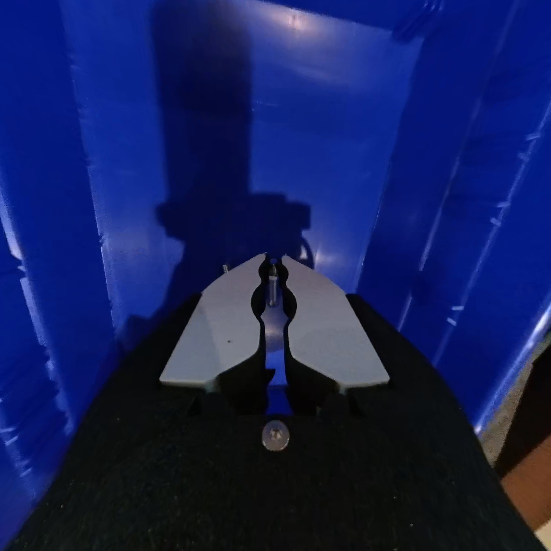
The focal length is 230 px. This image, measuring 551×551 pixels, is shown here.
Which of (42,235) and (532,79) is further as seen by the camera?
(42,235)

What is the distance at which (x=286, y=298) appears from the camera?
10.1 centimetres

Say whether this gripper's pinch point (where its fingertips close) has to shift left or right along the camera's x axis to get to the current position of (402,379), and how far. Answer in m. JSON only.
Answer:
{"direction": "right", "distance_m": 0.035}

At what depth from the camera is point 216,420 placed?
0.051 metres

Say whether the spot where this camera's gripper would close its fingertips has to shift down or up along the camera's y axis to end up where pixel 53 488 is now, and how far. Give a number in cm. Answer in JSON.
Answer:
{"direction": "down", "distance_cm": 5.1}

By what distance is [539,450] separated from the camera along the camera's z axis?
195 mm

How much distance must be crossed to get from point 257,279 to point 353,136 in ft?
0.372

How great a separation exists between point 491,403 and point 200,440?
0.116 meters

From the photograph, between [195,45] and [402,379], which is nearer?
[402,379]

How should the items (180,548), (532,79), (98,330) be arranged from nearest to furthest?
(180,548) → (532,79) → (98,330)

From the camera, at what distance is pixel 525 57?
0.086m

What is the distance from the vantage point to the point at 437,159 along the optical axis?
12.1cm

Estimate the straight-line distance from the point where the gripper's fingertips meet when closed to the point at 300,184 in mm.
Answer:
53

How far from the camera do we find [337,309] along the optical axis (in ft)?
0.287

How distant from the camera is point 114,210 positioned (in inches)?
5.65

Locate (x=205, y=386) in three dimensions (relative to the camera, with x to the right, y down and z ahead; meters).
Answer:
(-0.019, 0.030, 0.062)

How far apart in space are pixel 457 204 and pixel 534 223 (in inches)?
1.23

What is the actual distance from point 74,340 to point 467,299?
0.207m

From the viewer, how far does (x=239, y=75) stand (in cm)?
12.6

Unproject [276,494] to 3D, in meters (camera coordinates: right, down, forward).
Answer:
(0.000, 0.039, 0.041)

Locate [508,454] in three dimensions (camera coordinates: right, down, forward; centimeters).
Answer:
(23.1, 17.7, 22.9)

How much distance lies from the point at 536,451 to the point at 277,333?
242mm

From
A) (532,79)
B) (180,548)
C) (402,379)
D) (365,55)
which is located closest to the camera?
(180,548)

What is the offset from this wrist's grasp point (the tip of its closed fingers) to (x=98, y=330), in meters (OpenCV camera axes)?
(-0.118, 0.047, 0.012)

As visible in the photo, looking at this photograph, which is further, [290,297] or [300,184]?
[300,184]

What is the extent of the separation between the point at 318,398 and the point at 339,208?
5.07 inches

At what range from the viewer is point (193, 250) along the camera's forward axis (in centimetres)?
16.0
